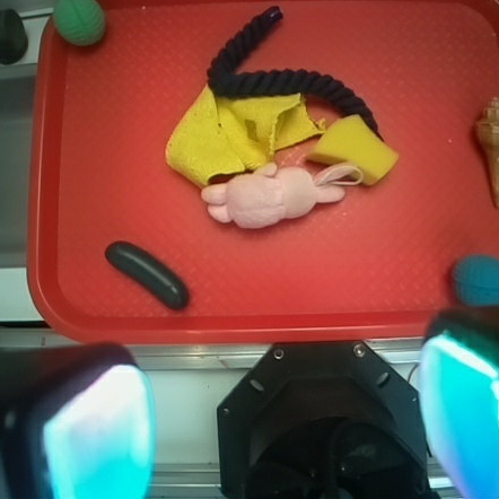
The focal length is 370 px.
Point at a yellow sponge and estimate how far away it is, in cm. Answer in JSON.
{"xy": [355, 149], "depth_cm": 26.7}
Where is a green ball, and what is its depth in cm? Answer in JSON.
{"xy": [79, 18], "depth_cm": 27.7}
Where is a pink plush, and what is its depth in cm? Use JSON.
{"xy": [268, 198], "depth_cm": 25.3}
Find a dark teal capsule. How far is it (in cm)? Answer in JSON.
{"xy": [148, 274], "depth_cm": 27.2}
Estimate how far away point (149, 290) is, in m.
0.277
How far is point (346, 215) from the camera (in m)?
0.295
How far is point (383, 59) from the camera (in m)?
0.306
